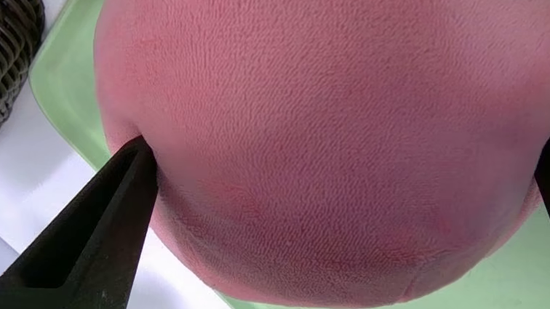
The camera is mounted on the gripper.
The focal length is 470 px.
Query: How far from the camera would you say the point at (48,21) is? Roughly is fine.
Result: I'd estimate 24 cm.
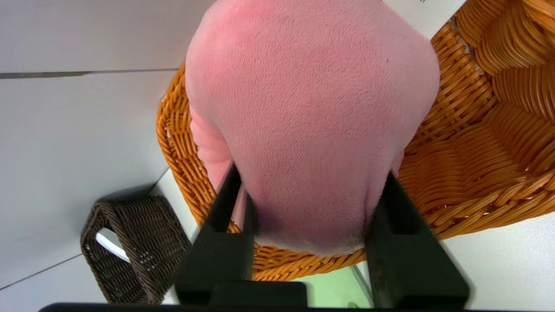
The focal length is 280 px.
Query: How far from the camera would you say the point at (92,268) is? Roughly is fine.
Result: I'd estimate 61 cm.
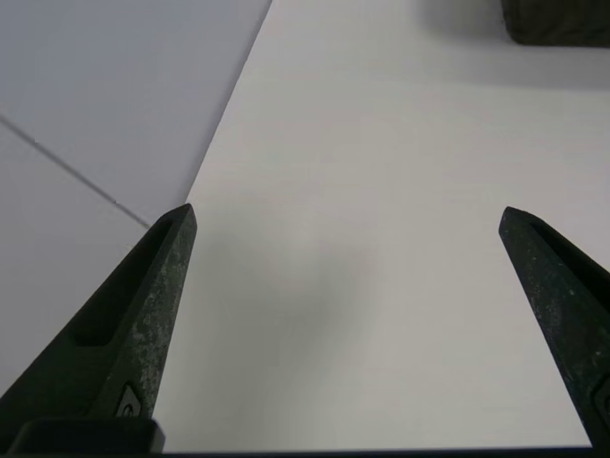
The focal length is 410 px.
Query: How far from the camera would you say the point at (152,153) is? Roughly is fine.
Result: I'd estimate 32 cm.
